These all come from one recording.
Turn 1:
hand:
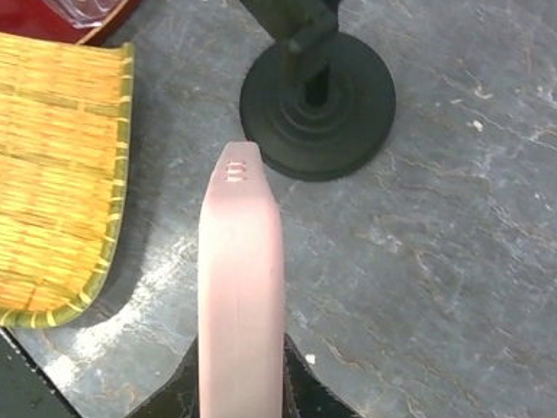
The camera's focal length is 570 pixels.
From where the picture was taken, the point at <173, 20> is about 45.5 cm away.
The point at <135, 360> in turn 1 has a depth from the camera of 39.9 cm.
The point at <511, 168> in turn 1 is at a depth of 40.9 cm.
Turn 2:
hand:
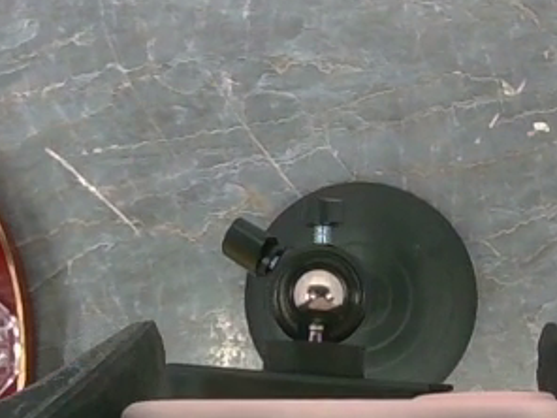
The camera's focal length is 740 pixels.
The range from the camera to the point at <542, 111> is 35.9 cm.
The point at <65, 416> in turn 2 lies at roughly 10.2 cm from the camera.
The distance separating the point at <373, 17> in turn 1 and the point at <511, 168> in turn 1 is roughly 15.1 cm.
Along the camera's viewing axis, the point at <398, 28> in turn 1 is 43.8 cm out.
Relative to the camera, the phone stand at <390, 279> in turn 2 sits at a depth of 34.4 cm.
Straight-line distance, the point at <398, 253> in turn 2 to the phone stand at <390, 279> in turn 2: 1.3 cm.
